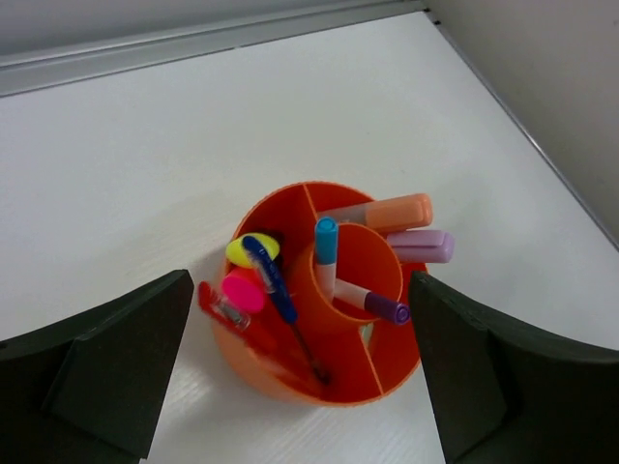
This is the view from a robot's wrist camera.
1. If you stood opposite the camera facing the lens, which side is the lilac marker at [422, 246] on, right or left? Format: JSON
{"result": "left"}
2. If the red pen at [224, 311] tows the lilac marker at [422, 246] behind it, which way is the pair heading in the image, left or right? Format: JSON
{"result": "left"}
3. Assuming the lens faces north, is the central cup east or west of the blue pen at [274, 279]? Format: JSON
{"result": "east"}
